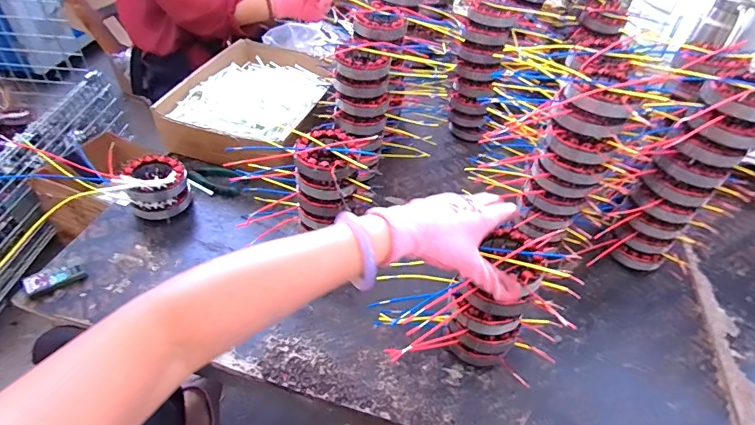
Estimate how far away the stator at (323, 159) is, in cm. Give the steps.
Edges: (297, 170), (359, 170)
Physical span ≈ 8.3 cm
Apparent span = 359 - 297 = 62 px
Focal length ≈ 430 px
Distance from the camera = focal length * physical span / apparent span = 430 * 8.3 / 62 = 57.6 cm
